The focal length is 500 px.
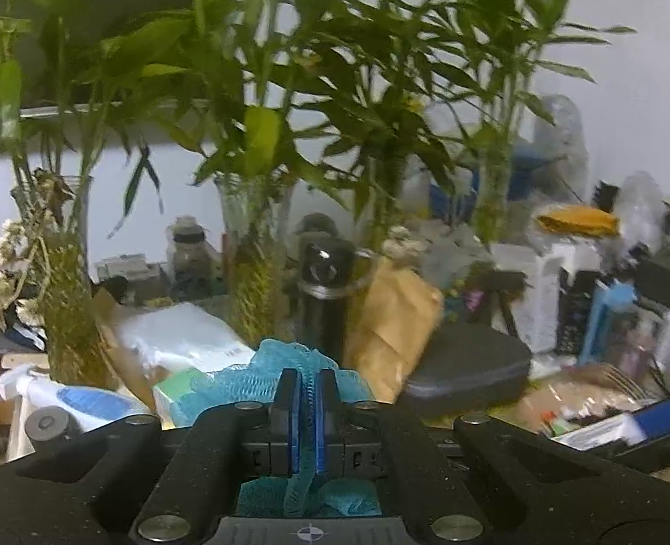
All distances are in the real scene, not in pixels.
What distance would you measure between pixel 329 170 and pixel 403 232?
11.8cm

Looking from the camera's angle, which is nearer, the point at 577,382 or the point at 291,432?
the point at 291,432

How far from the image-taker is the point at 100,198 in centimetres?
101.8

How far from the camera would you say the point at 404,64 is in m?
0.678

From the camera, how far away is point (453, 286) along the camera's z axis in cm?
81.3

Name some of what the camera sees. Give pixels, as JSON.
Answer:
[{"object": "teal mesh bath pouf", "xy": [272, 357]}]

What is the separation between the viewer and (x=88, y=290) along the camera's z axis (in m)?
0.592

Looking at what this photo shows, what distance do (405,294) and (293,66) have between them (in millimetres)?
313

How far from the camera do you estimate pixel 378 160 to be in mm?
730

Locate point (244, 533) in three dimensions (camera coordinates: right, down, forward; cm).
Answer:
(-1.1, 3.2, 5.4)

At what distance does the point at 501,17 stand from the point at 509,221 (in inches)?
15.97

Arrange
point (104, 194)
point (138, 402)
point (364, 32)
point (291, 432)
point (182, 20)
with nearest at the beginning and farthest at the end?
point (291, 432) < point (182, 20) < point (138, 402) < point (364, 32) < point (104, 194)

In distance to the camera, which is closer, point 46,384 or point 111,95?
point 111,95

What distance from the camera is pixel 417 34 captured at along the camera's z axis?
2.042 ft

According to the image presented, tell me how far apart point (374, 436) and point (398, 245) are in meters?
0.518

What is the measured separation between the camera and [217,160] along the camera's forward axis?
0.600m

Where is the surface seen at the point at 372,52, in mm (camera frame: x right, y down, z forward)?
(57, -314, 655)

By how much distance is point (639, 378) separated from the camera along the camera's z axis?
2.199 feet
